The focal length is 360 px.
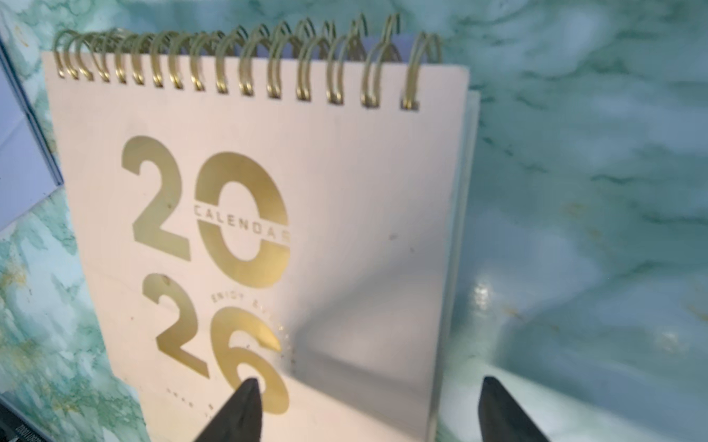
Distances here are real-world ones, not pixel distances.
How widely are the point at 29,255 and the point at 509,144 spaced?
302 millimetres

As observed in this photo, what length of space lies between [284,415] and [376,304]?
6.0 cm

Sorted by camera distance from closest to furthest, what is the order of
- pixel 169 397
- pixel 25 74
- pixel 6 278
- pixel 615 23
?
pixel 615 23, pixel 169 397, pixel 25 74, pixel 6 278

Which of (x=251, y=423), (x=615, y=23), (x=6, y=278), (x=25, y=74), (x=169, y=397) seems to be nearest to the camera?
(x=615, y=23)

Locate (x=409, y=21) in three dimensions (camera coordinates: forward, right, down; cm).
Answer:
(8.9, 1.5, -4.8)

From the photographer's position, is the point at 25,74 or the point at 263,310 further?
the point at 25,74

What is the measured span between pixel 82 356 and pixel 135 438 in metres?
0.063

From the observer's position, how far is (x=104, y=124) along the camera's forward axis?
0.378 feet

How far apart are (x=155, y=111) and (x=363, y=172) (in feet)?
0.220

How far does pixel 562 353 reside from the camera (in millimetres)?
96

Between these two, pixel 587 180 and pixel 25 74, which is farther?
pixel 25 74

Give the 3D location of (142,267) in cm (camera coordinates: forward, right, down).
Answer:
(13.2, -7.7, 1.5)

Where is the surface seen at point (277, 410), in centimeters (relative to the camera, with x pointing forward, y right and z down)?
(12.3, -2.5, 5.9)

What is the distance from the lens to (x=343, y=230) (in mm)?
87

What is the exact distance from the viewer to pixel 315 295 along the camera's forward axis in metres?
0.098

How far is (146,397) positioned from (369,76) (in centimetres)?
17.1

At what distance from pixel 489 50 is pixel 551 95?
1.7 cm

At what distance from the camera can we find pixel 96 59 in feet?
0.350

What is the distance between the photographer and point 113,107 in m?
0.110

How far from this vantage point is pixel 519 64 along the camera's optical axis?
8.0 cm

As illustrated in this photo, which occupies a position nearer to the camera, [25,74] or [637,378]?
[637,378]

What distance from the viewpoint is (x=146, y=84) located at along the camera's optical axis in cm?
10.0

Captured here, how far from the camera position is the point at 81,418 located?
0.282 meters
